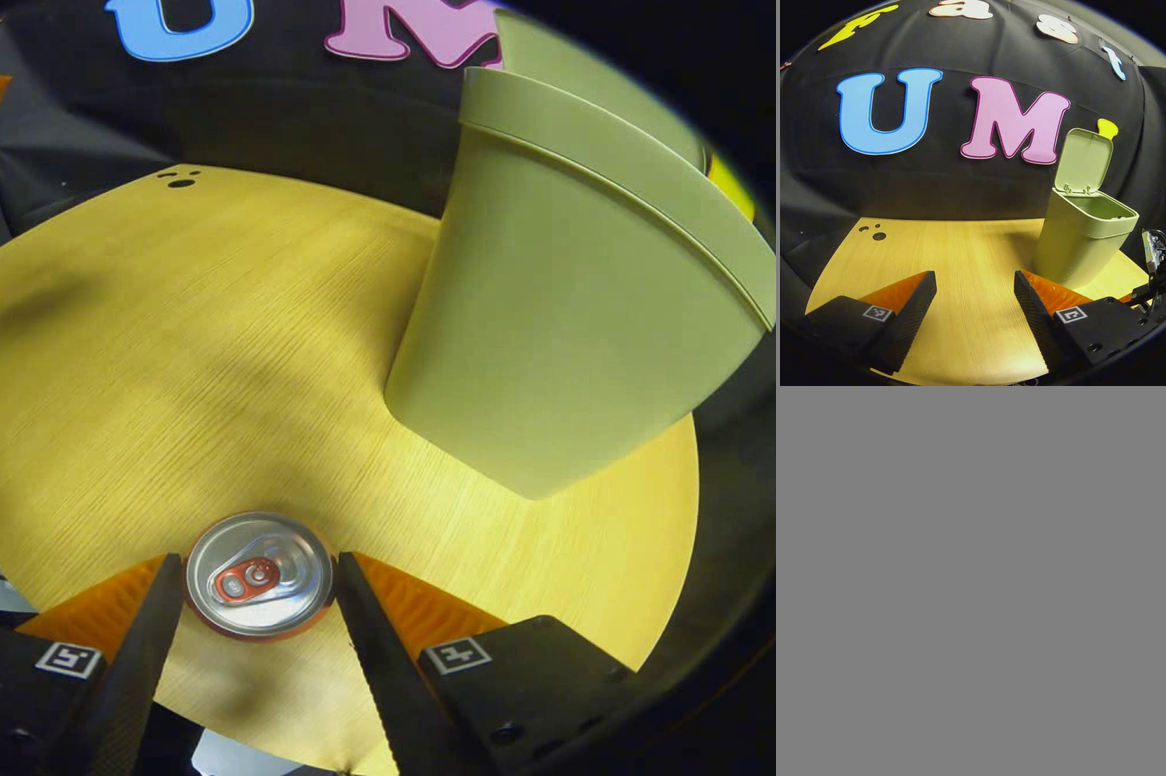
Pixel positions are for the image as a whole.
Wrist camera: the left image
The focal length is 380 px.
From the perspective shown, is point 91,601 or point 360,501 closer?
point 91,601

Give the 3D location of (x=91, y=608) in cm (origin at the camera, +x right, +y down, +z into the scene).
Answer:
(-8.4, 8.0, 6.9)

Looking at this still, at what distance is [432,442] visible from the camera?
0.269m

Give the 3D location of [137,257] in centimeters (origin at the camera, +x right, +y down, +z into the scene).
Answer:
(-27.8, -18.6, 34.5)

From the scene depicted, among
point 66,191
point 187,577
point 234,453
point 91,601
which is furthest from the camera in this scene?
point 66,191

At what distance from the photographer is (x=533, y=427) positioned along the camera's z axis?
0.214m

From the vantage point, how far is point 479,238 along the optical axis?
0.157 metres

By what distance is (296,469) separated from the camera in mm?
228

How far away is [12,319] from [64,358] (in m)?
0.127

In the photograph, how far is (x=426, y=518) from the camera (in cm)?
23.0

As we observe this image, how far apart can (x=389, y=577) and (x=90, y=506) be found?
0.619ft

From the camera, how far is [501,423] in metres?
0.224

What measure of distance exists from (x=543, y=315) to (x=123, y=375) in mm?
289

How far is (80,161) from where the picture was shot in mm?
479

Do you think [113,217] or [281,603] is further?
[113,217]

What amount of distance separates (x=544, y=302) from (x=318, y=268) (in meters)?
0.286

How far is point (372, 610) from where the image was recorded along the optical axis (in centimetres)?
10.1

